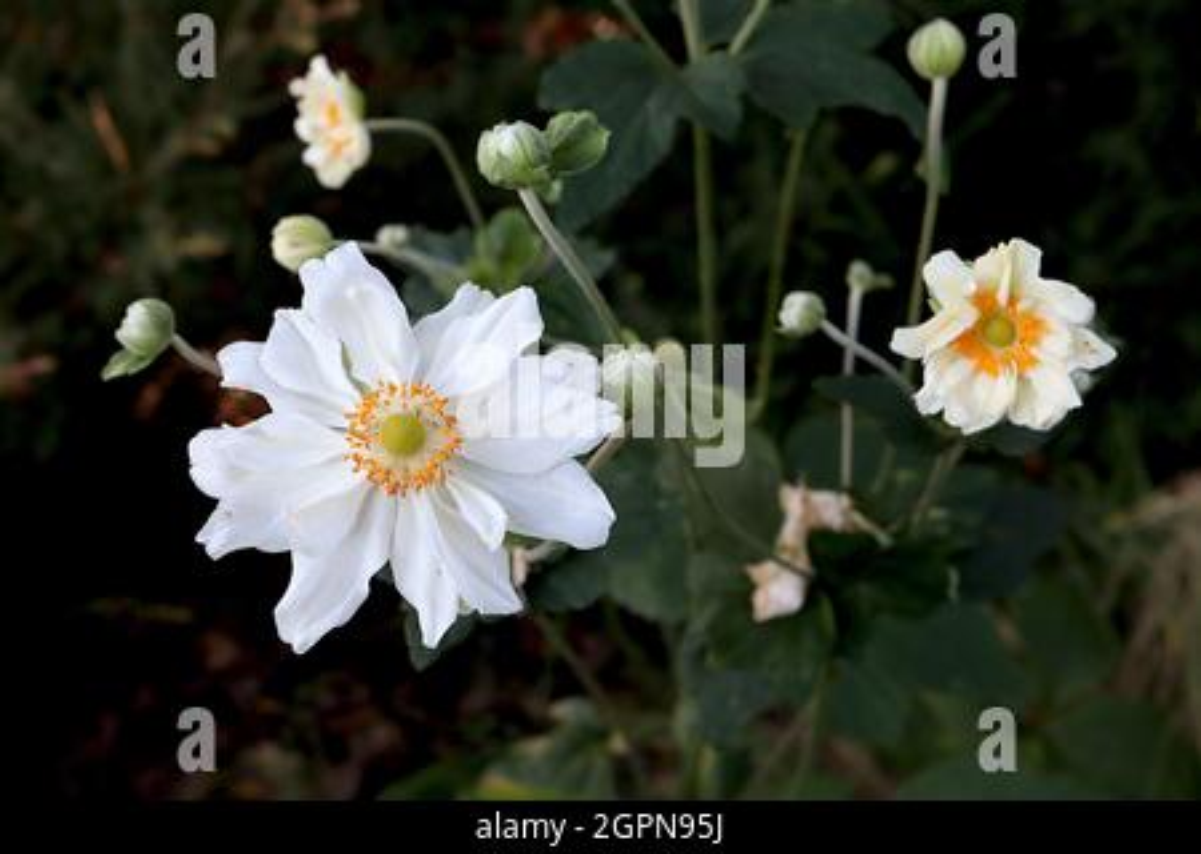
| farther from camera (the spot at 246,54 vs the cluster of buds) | spot at 246,54 |
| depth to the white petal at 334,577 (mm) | 404 |
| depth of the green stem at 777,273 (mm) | 532 |
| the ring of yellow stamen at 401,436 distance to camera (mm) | 409 |
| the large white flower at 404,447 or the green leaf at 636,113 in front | large white flower |
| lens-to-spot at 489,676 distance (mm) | 676 |
